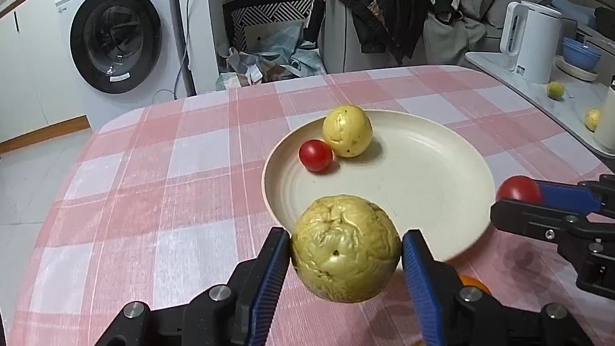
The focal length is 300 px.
check: width of the large wrinkled yellow fruit at pixel (346, 247) < 0.75 inches?
Answer:
No.
Which of the white kettle at pixel (530, 30) and the cream plate at pixel (417, 170) is the camera farther from?
Answer:
The white kettle.
What's the range from the camera to the large wrinkled yellow fruit at pixel (346, 247)?
Answer:
4.0 inches.
